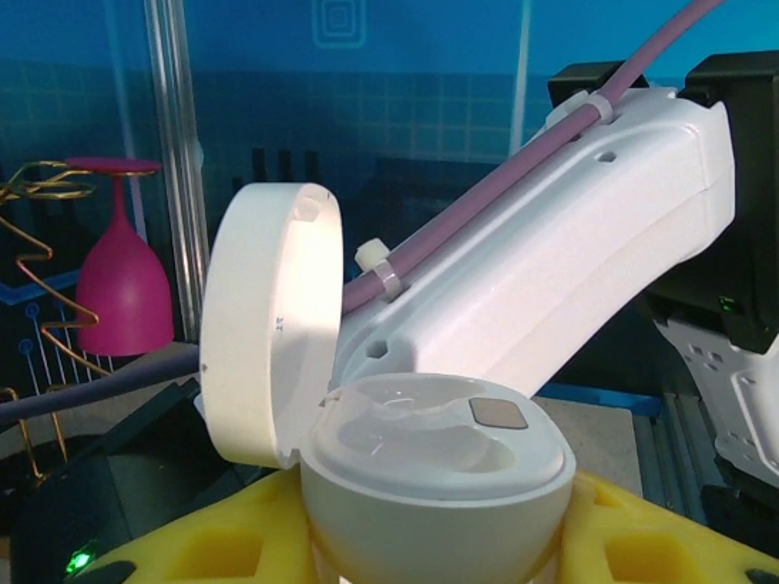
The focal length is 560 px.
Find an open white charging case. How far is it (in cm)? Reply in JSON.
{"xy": [436, 497], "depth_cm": 6.4}
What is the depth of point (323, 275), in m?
0.104
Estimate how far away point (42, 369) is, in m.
0.674
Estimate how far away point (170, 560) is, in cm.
6.3
